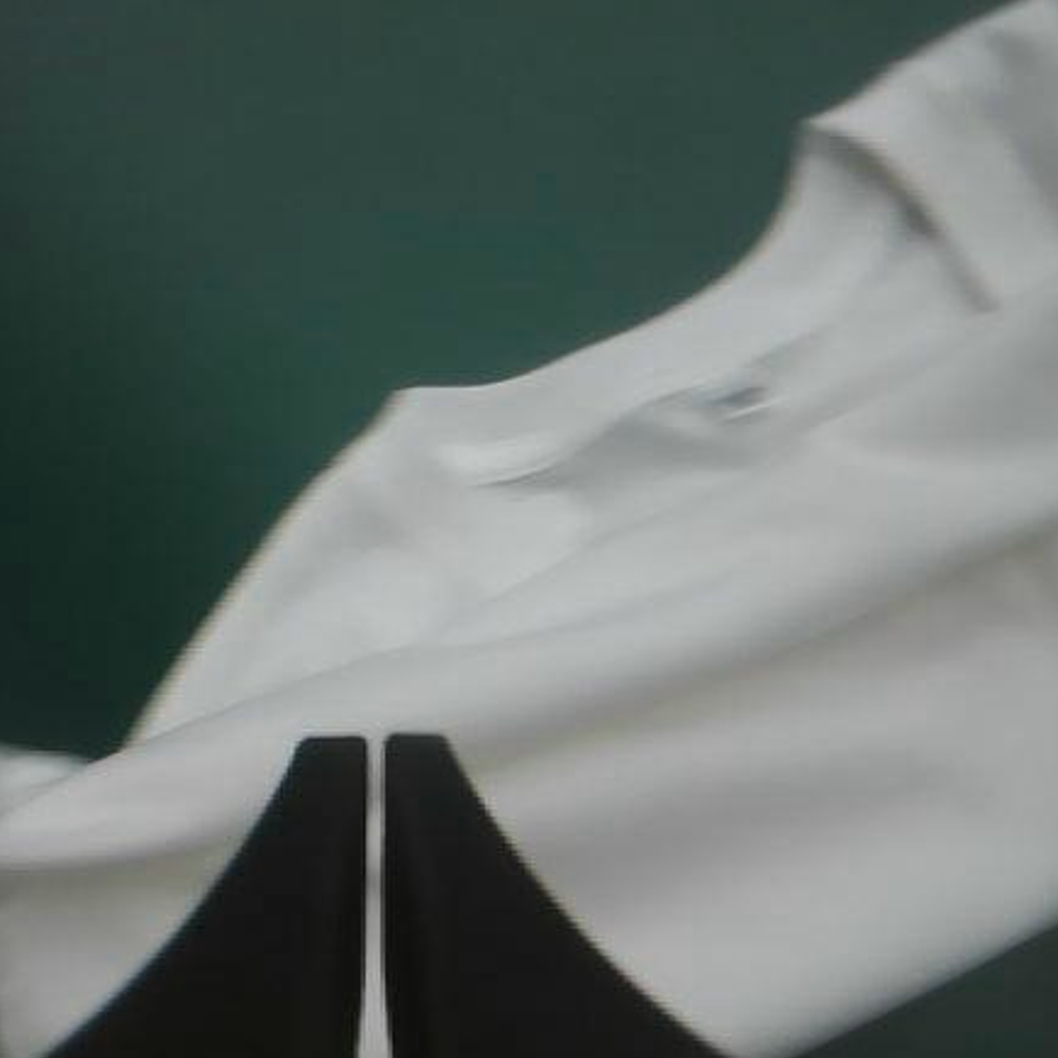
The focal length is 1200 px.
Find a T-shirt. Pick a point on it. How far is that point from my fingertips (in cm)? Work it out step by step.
Where the fingertips would meet: at (386, 819), depth ~ 12.0 cm
T-shirt: at (761, 598), depth ~ 30.5 cm
Forward = object depth - fingertip depth = 30.5 - 12.0 = 18.5 cm
Right of the fingertips ~ 9.7 cm
Down from the fingertips ~ -0.7 cm
Distance = sqrt(forward**2 + right**2 + down**2) = sqrt(18.5**2 + 9.7**2 + (-0.7)**2) = 20.9 cm
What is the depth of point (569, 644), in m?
0.31
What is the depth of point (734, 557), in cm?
30.7
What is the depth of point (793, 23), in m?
0.33
